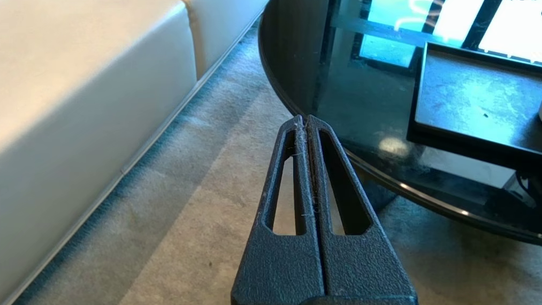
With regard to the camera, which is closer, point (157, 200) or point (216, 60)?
point (157, 200)

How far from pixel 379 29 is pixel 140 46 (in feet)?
1.68

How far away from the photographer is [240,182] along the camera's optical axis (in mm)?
996

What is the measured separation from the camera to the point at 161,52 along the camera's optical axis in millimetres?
835

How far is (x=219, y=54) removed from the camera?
114.6 centimetres

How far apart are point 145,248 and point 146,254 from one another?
0.75 inches

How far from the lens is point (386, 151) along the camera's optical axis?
19.70 inches

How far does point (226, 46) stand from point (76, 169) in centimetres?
67.3

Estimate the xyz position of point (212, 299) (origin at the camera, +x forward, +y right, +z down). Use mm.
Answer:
(785, -131, 329)

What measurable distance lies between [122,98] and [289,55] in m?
0.37

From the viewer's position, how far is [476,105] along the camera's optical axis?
0.56 metres

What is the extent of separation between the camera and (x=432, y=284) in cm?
81.0

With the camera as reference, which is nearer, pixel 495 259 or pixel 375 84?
pixel 375 84

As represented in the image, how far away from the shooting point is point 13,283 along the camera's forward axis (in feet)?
2.10

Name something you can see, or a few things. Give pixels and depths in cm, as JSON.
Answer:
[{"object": "carpet", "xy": [189, 206], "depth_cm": 93.9}]

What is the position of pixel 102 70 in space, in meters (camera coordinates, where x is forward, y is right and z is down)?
(0.665, -0.322, -0.156)

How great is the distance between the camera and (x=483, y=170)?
479 mm

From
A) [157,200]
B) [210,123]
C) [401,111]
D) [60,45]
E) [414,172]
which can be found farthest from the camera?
[210,123]
